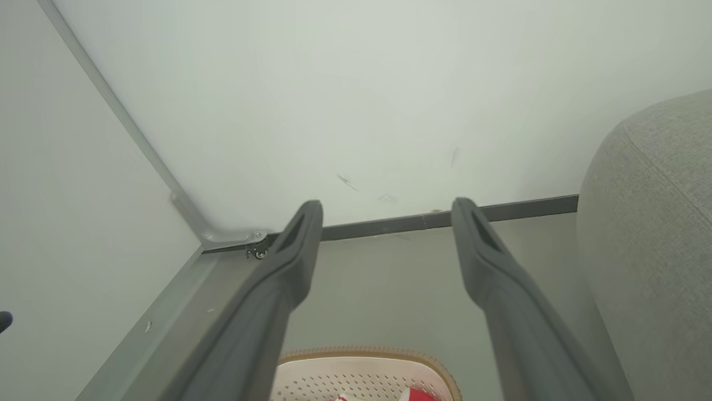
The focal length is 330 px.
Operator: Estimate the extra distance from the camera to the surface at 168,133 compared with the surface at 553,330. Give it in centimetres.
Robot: 79.7
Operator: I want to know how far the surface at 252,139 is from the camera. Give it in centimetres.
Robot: 81.1
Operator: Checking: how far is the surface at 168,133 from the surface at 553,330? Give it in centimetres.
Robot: 96.9
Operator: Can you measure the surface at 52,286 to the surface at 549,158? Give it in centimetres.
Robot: 103.3
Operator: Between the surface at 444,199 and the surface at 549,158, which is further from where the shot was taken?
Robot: surface at 444,199
